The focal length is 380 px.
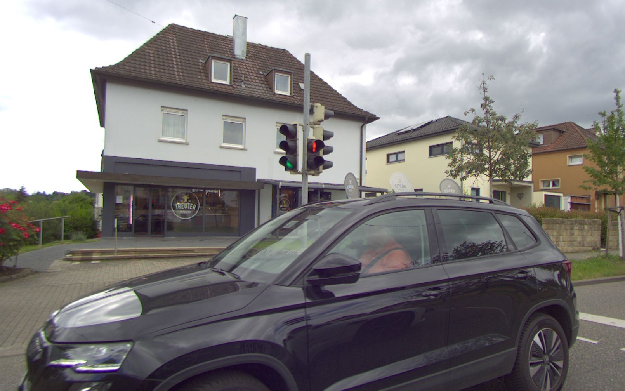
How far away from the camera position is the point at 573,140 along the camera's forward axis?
31.9 m

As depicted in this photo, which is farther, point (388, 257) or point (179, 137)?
point (179, 137)

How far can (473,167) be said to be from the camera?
31.2 ft

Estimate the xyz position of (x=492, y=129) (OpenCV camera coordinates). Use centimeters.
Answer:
(447, -156, 958)

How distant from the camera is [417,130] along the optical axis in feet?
90.4

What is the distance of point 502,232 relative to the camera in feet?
10.4

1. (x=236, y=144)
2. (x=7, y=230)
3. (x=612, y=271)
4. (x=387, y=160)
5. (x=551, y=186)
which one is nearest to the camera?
(x=7, y=230)

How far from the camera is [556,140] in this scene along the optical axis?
33852mm

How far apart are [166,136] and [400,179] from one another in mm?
10130

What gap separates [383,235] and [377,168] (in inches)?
1121

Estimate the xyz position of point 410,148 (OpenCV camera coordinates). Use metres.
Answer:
(7.13, -3.27, 28.08)

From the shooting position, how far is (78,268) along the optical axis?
365 inches

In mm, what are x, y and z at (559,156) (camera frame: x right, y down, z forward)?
(20897, -3180, 32693)

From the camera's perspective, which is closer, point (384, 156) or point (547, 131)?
point (384, 156)

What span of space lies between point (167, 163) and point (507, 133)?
1308 centimetres

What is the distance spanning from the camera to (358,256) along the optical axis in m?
3.05

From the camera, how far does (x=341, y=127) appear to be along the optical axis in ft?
67.7

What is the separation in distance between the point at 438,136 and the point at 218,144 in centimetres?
1540

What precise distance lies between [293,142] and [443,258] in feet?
14.7

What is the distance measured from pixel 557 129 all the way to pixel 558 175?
16.6ft

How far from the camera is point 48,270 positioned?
898cm

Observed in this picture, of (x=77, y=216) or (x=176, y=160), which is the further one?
(x=77, y=216)

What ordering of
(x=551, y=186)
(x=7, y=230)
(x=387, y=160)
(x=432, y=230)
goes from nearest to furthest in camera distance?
(x=432, y=230) < (x=7, y=230) < (x=387, y=160) < (x=551, y=186)
